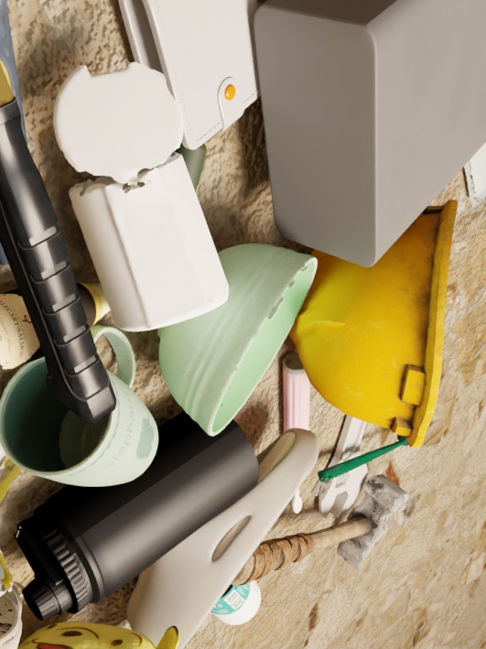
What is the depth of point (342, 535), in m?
0.884
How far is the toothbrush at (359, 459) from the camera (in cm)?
96.9
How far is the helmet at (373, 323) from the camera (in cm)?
73.2
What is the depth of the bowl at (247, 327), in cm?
62.2
